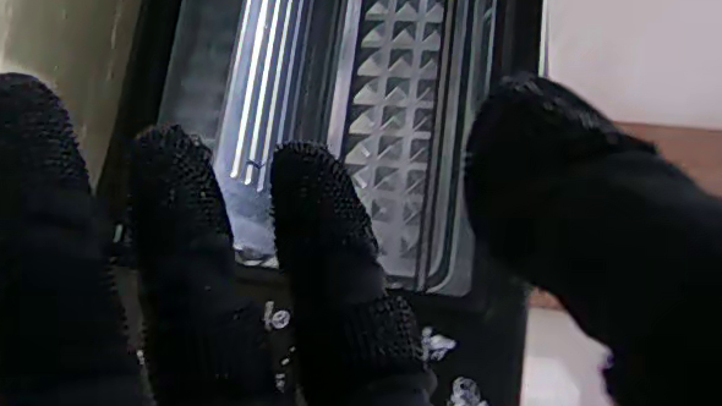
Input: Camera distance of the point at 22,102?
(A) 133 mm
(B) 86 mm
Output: (B)
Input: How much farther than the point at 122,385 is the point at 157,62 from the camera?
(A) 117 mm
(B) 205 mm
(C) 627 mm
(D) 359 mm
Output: (B)
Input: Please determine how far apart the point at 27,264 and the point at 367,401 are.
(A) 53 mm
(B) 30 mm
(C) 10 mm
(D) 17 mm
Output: (A)
